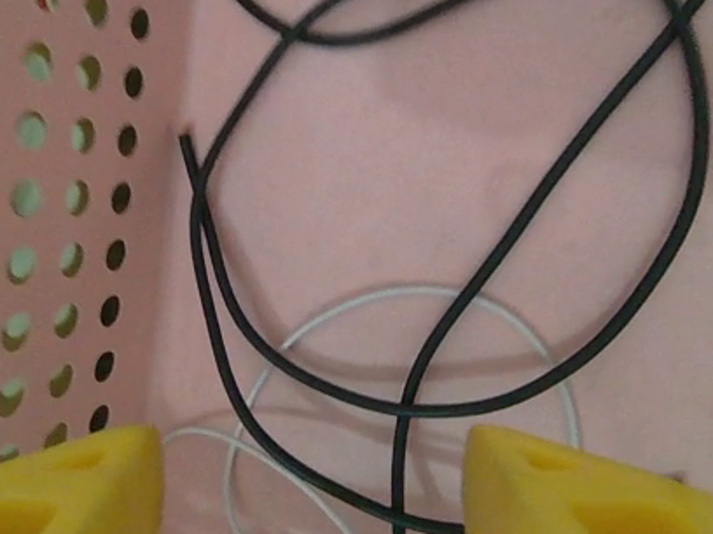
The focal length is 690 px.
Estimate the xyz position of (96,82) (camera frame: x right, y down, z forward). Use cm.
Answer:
(-6.2, -4.4, 15.5)

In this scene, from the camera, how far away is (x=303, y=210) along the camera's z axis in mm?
178

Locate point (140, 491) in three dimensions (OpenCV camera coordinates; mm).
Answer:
(-27, 27, 85)

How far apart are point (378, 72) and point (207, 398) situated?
10.0 cm

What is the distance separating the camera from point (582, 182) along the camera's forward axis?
16.0 centimetres

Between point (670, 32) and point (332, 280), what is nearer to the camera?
point (670, 32)

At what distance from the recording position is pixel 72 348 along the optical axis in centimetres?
16.4

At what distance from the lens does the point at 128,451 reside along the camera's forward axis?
8.2 cm

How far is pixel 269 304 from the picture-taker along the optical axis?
0.184 metres

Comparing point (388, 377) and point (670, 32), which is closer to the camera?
point (670, 32)

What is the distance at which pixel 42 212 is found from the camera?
0.147 metres

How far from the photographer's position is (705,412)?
0.159m

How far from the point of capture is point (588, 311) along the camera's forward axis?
16.3 centimetres

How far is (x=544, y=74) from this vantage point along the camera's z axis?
6.25 inches

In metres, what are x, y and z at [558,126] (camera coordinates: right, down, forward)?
(0.047, -0.033, 0.160)

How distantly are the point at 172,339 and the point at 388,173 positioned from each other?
77 mm

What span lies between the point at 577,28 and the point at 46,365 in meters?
0.146

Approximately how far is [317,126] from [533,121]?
0.054 m

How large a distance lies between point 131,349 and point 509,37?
127 millimetres

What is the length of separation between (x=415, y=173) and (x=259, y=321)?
58 millimetres
